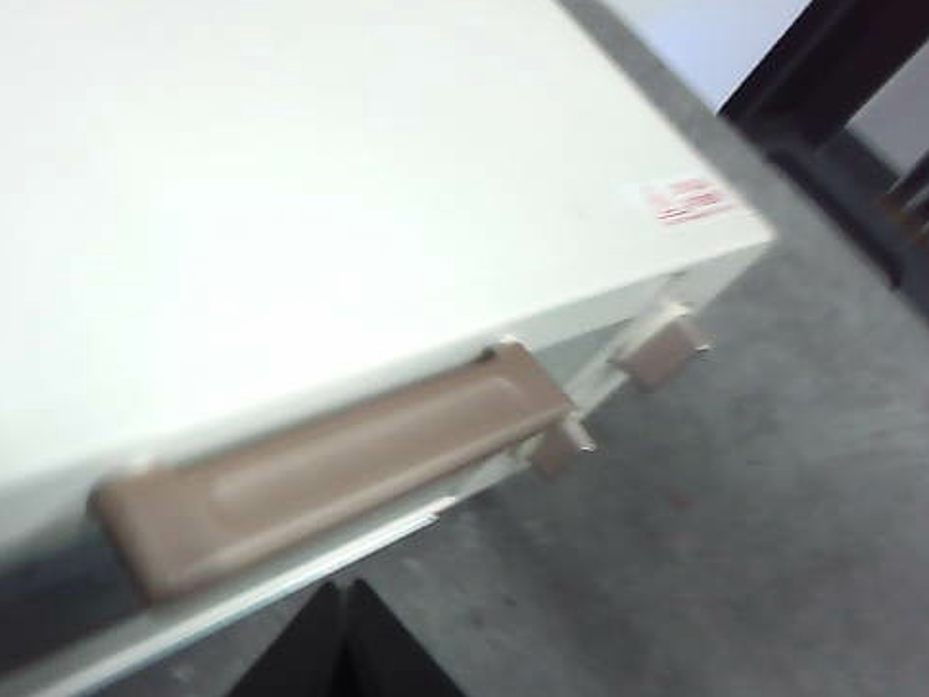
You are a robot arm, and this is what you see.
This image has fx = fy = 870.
Question: How big is the gap between the gripper tips and the handle at pixel <334, 463>?
A) 2 cm B) 4 cm C) 8 cm
Answer: C)

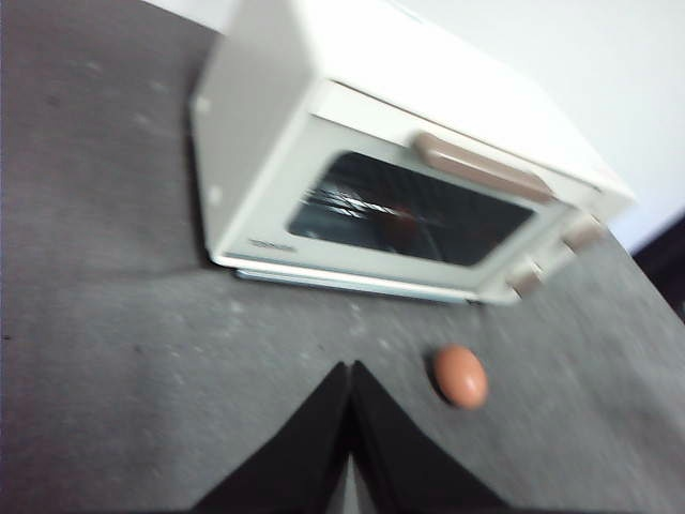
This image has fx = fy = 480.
Question: How big is the gap between the gripper tips and the egg at pixel <461, 375>?
A) 35 cm B) 51 cm
Answer: A)

